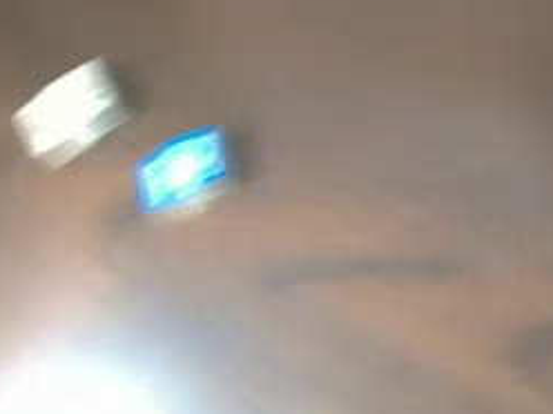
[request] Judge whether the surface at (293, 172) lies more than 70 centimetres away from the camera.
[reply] no
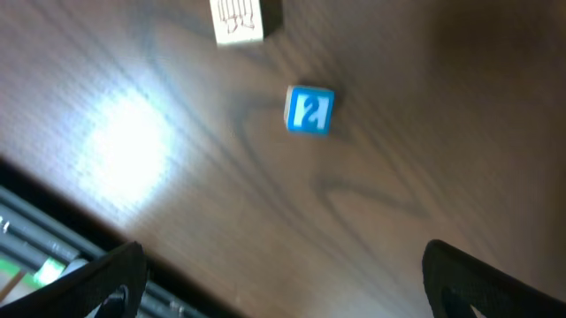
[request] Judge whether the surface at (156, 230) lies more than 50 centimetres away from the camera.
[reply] no
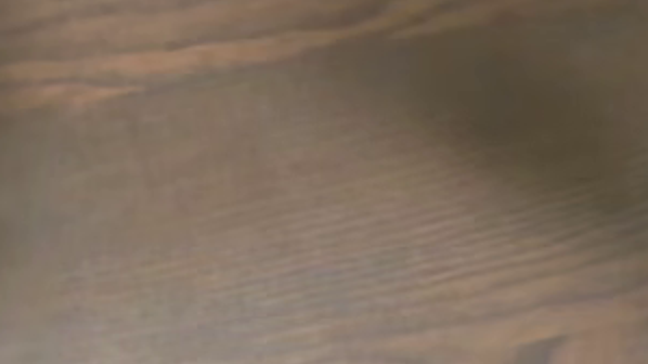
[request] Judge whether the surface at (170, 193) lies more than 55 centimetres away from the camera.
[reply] no
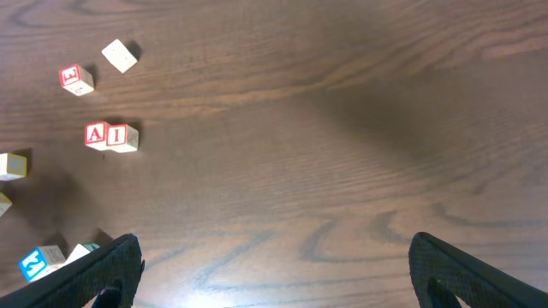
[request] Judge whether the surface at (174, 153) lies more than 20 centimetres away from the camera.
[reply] yes
